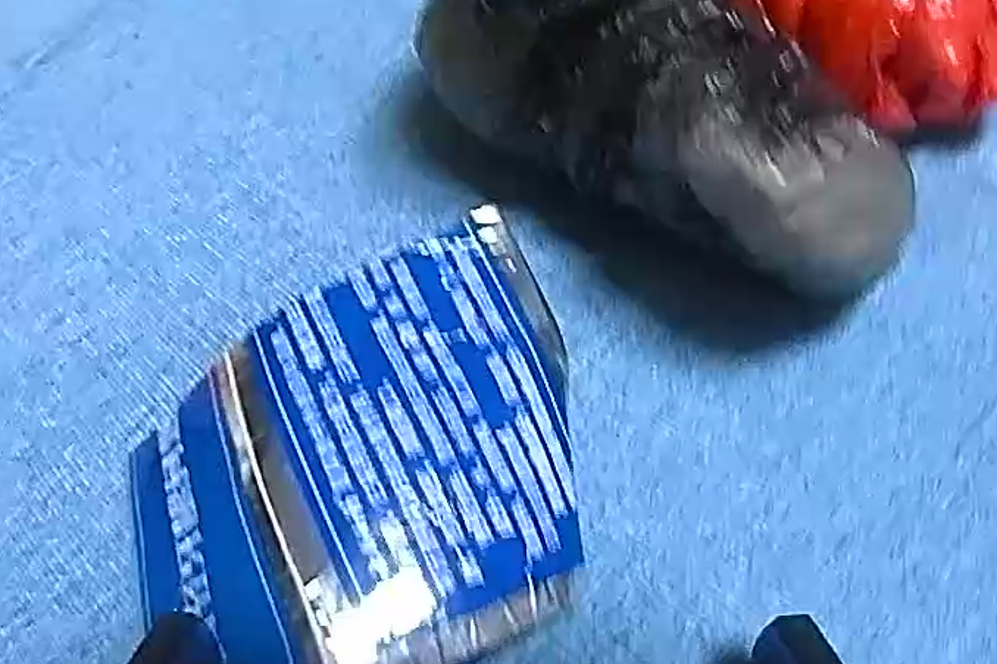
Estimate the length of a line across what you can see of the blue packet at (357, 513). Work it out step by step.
Physical size: about 6.8 cm
Edges: (146, 617), (567, 411)
Size in pixels = sqrt((567 - 146)^2 + (617 - 411)^2) = 469 px
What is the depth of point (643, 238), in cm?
17.5
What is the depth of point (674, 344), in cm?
15.9
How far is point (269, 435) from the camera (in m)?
0.122
